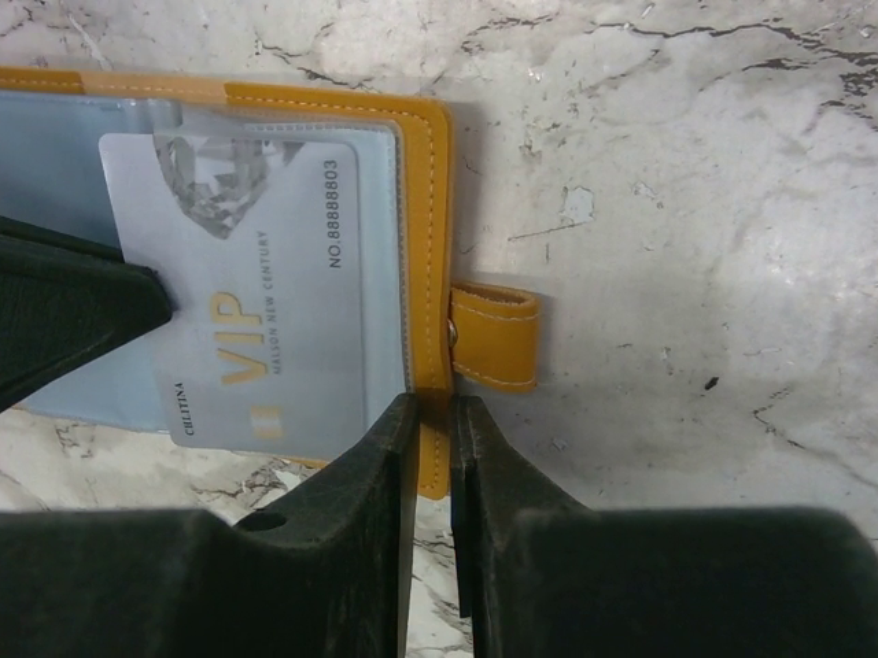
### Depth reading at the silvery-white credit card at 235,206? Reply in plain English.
Roughly 0.13 m from the viewpoint.

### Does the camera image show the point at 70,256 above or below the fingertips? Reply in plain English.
In the camera image, the point at 70,256 is above the fingertips.

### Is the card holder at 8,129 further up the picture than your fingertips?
Yes.

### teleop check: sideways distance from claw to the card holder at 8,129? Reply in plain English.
Roughly 0.11 m to the left.

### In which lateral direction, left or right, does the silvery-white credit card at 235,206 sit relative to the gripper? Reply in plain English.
The answer is left.

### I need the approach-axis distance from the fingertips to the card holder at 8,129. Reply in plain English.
Looks like 0.05 m.

